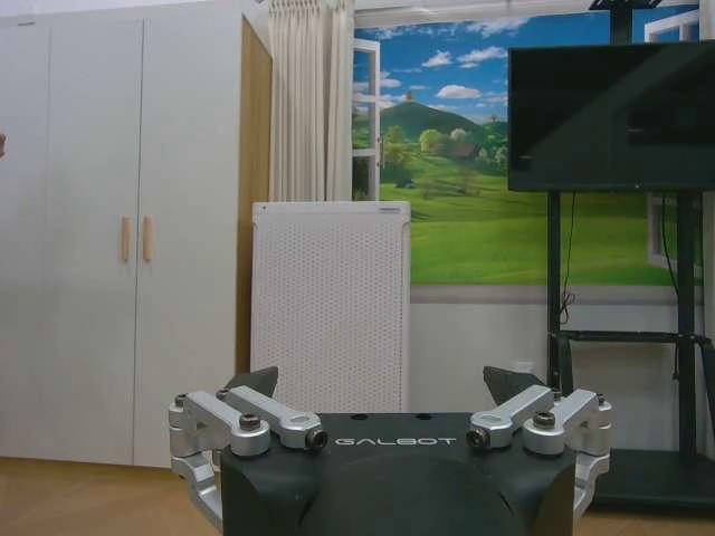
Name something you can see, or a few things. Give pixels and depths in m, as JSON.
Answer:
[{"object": "white perforated appliance", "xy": [330, 307], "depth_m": 1.530}]

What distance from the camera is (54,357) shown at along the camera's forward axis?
66.96 inches

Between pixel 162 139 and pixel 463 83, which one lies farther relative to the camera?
pixel 463 83

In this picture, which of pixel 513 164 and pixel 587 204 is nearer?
pixel 513 164

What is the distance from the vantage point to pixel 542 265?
1.947m

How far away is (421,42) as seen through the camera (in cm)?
202.1

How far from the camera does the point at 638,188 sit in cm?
168.0

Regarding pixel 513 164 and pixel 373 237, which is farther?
pixel 513 164

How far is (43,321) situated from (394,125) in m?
1.681

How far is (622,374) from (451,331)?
0.754 metres

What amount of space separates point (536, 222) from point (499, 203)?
0.596ft

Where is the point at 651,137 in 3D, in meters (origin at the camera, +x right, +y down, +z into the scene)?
(1.126, -0.529, 1.669)

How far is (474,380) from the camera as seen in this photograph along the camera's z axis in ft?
6.509

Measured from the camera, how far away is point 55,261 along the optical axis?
1698 mm

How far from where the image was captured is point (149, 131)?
65.23 inches

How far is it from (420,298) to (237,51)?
1253 millimetres

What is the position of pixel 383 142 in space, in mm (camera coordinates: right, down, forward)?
(119, -619, 2042)

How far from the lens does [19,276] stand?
67.58 inches
